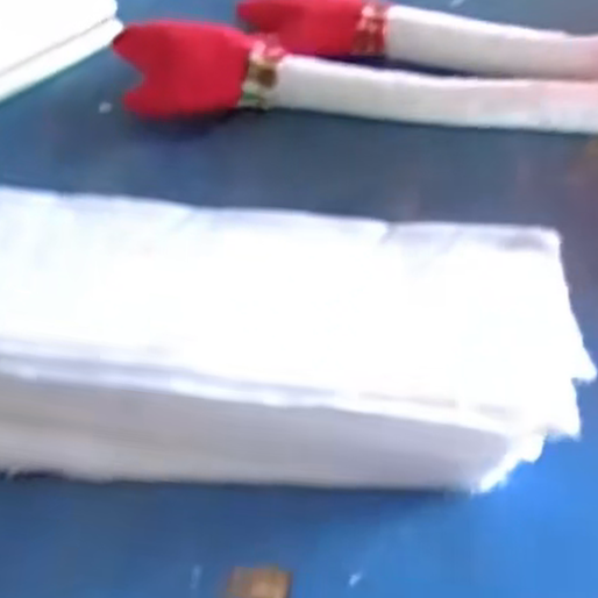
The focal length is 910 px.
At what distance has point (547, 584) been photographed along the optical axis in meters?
0.385

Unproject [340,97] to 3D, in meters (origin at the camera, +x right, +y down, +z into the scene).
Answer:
(0.025, -0.125, 0.565)

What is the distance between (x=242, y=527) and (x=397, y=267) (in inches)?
5.39

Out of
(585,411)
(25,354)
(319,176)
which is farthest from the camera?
(319,176)

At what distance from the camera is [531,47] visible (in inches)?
22.66

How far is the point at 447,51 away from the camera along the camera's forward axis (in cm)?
58.9

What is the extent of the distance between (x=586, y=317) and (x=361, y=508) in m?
0.154

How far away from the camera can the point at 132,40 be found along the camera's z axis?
0.575 m

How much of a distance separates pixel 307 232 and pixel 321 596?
0.541 feet

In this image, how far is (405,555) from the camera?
1.296ft

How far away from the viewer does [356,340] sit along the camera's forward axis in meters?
0.401

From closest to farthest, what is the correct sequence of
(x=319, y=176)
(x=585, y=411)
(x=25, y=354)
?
1. (x=25, y=354)
2. (x=585, y=411)
3. (x=319, y=176)

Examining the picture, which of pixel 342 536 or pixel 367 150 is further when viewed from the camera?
pixel 367 150

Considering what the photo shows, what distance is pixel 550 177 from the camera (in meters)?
0.538

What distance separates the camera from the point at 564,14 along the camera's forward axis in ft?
2.268

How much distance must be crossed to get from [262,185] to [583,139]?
19.6 centimetres

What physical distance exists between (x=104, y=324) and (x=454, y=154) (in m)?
0.260

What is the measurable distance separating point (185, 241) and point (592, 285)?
212 millimetres

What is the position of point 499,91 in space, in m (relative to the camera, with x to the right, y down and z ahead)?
(0.121, -0.126, 0.555)

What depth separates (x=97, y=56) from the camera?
2.037 ft

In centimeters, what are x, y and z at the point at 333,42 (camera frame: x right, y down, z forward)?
(2.2, -16.7, 59.2)

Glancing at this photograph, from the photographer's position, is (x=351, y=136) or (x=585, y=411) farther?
(x=351, y=136)

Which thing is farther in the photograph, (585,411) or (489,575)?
(585,411)
